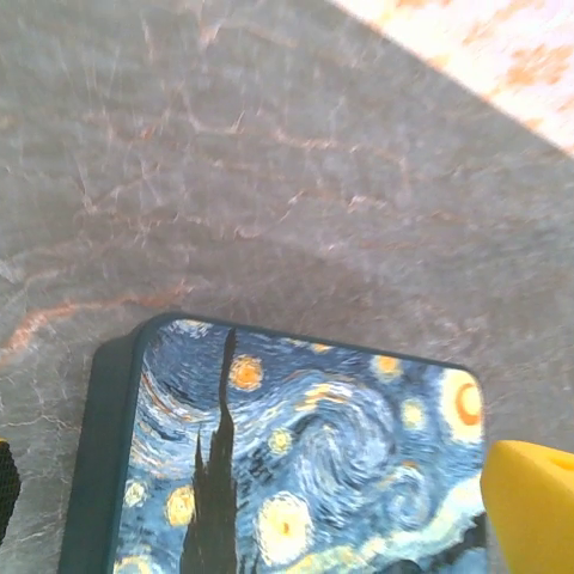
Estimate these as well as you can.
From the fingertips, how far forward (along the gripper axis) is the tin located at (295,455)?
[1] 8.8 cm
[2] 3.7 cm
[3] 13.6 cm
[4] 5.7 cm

[4] 5.7 cm

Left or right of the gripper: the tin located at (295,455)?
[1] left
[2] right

[2] right

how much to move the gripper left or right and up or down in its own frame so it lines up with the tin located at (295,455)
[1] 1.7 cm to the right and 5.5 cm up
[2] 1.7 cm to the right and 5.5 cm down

[2] 1.7 cm to the right and 5.5 cm down

